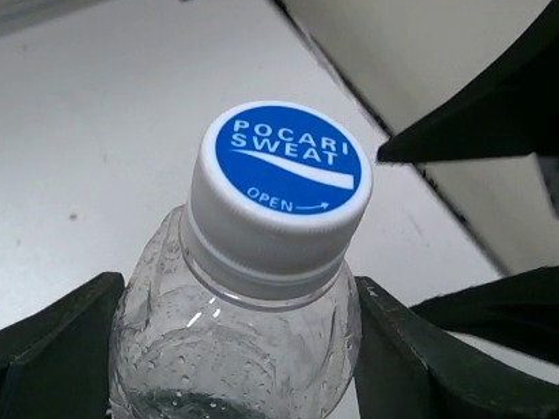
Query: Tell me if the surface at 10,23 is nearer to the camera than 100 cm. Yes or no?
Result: Yes.
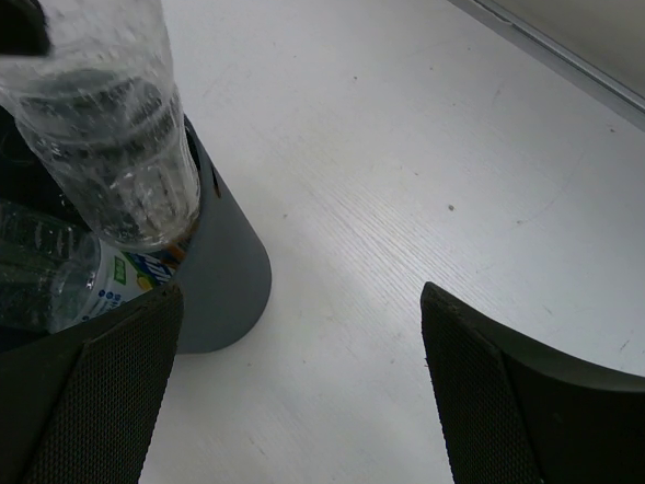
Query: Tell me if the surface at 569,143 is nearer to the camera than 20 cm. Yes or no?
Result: No.
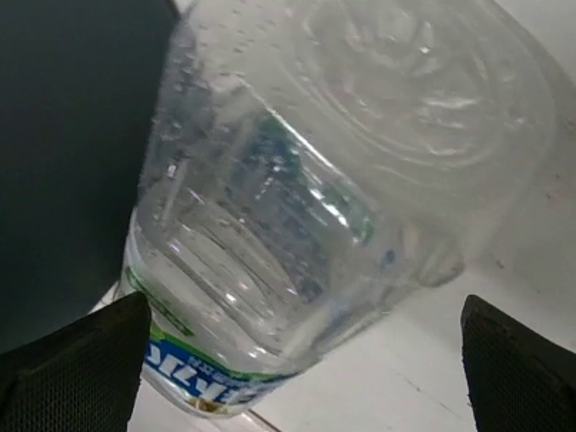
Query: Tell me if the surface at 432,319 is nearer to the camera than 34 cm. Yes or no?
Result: Yes.
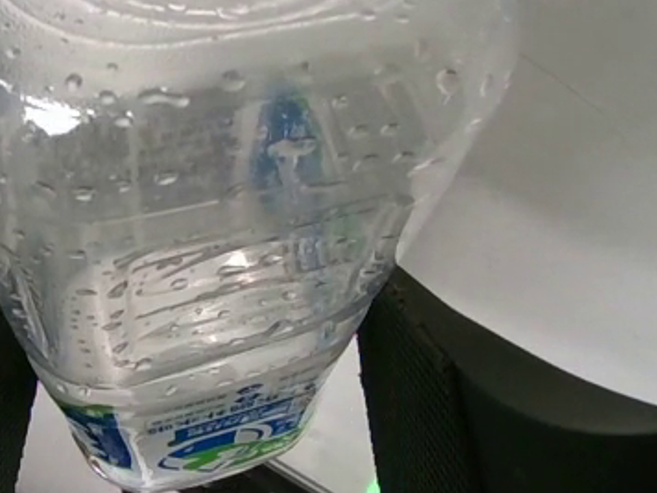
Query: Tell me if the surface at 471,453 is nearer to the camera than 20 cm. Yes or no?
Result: Yes.
